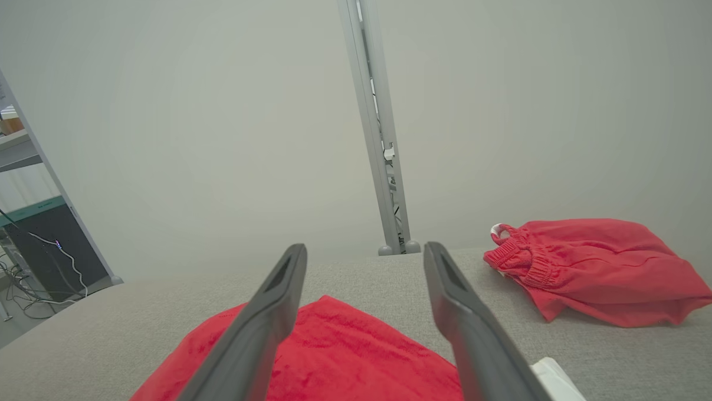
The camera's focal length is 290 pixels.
Query: Tell me the depth offset from the point at (383,26) to the point at (386,250).
[A] 16.3 cm
[B] 30.4 cm
Result: [A]
Query: What is the depth value of the point at (403,316)?
[A] 55.3 cm
[B] 99.2 cm
[C] 30.8 cm
[D] 17.2 cm
Result: [C]
Query: How far away from the viewer does the point at (547,216) sit?
[A] 66.6 cm
[B] 31.4 cm
[C] 141.1 cm
Result: [A]
Query: So how far away from us is the point at (279,68) in this picture?
[A] 66.2 cm
[B] 105.3 cm
[C] 41.7 cm
Result: [A]
Query: I want to know how far the point at (442,284) is from the camera.
[A] 11.9 cm
[B] 8.3 cm
Result: [B]
Query: Range to the point at (312,126)?
[A] 32.7 cm
[B] 69.5 cm
[C] 147.7 cm
Result: [B]
